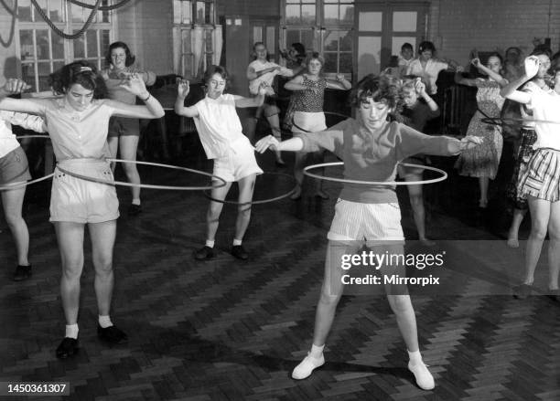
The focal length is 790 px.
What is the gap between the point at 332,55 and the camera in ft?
52.2

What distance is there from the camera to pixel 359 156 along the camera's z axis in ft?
13.5

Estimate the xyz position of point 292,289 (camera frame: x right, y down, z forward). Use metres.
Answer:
(0.09, 0.65, 5.82)

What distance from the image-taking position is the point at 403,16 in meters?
15.4

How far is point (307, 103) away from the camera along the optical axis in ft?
26.7

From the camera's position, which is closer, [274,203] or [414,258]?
[414,258]

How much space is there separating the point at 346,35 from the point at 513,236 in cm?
952

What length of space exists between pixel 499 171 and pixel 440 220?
2829 mm

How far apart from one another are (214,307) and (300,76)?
3477 millimetres

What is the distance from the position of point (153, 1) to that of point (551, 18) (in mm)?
7076

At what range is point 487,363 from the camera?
14.9 ft

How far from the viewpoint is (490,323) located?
203 inches

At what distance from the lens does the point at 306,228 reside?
7527mm

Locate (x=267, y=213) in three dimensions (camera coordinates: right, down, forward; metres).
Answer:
(-0.13, 0.13, 8.11)

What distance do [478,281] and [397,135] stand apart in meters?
2.37

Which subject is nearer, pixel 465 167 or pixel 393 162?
pixel 393 162

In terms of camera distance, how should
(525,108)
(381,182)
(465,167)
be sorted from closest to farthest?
1. (381,182)
2. (525,108)
3. (465,167)

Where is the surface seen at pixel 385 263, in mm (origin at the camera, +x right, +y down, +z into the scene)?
(542, 324, 4074)

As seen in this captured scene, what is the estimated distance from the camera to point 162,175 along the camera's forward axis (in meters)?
9.93

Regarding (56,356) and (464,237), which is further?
(464,237)

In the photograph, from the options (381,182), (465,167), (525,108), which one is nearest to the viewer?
(381,182)

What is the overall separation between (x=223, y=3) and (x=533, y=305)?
9957 millimetres

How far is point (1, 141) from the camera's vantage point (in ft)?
18.9
